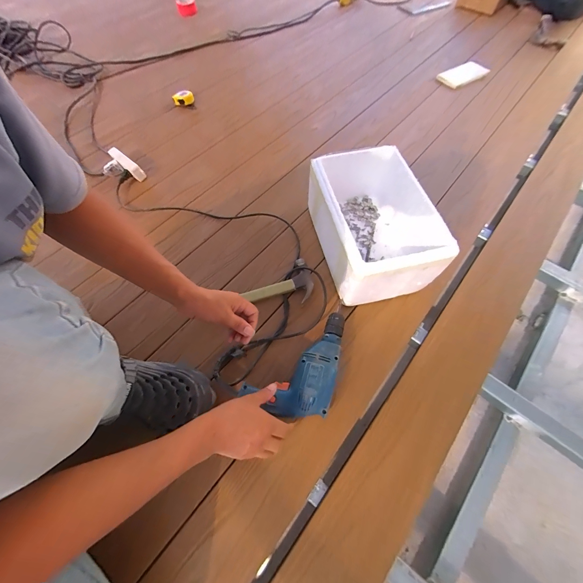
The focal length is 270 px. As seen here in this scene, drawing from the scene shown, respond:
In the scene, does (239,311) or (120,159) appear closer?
(239,311)

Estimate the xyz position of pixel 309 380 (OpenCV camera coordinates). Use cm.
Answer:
(3.4, 17.0, 51.5)

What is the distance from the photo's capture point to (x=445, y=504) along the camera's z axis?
1.877ft

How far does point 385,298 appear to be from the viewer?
64.0 cm

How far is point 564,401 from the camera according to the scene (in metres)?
0.671

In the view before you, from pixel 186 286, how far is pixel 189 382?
8.12 inches

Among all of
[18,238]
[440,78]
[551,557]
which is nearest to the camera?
[18,238]

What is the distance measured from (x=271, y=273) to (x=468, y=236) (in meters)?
0.578

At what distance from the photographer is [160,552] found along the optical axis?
44.4cm

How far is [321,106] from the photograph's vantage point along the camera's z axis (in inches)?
39.44

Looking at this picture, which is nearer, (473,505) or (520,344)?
(473,505)

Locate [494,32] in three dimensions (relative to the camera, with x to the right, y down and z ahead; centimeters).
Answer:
(95.5, -122.1, 126.5)

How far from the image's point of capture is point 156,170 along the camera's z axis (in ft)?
2.834

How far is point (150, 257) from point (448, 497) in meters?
0.764

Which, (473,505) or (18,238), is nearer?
(18,238)

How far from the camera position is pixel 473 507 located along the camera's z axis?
0.533 m

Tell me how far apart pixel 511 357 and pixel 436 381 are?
280mm

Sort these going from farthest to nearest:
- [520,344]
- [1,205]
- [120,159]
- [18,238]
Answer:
1. [120,159]
2. [520,344]
3. [18,238]
4. [1,205]

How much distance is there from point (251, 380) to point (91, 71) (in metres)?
1.428

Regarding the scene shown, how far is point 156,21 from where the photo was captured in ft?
4.541

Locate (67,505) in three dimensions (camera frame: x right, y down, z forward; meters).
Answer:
(-0.222, 0.212, 0.266)

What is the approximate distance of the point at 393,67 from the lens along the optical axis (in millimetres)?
1182

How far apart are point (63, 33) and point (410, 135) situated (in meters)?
1.519
